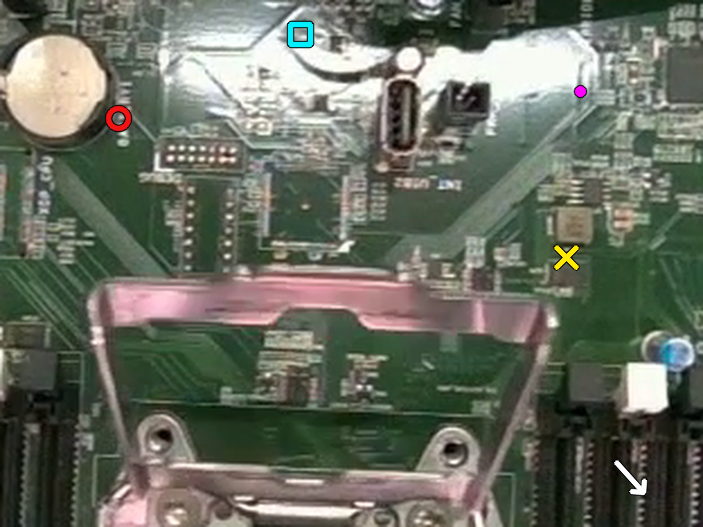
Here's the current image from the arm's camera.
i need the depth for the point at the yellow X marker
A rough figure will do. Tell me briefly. Around 18cm.
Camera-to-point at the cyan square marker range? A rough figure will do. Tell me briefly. It's 18cm away.
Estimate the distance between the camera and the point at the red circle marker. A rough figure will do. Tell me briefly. Approximately 17cm.
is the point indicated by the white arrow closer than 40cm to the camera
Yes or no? yes
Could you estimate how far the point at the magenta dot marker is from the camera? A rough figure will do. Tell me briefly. 18cm, roughly.
